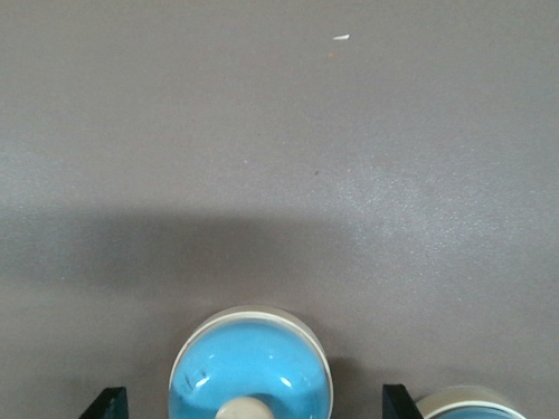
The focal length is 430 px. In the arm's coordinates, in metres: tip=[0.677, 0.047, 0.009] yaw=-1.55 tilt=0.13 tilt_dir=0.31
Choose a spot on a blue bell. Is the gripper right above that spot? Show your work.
Blue bell: at (249, 410)
Where the gripper would land: (254, 393)
Error right in the image: about 0.001 m
Error up in the image: about 0.005 m (measured parallel to the ground, though from here the point appears below the landing spot)
Image right, in the arm's axes = (cos(yaw), sin(yaw)) = (cos(-1.55), sin(-1.55)) = (0.021, -1.000)
Image up, in the arm's axes = (-sin(yaw), cos(yaw)) = (1.000, 0.021)
Move = error right * image right + error up * image up = 0.001 * (0.021, -1.000) + 0.005 * (1.000, 0.021) = (0.005, -0.001) m
New position = tip + move = (0.677, 0.047) + (0.005, -0.001) = (0.682, 0.046) m
Distance to move = sqrt(0.005^2 + (-0.001)^2) = 0.005 m
Lined up (within 0.02 m)? 0.005 < 0.02, so yes
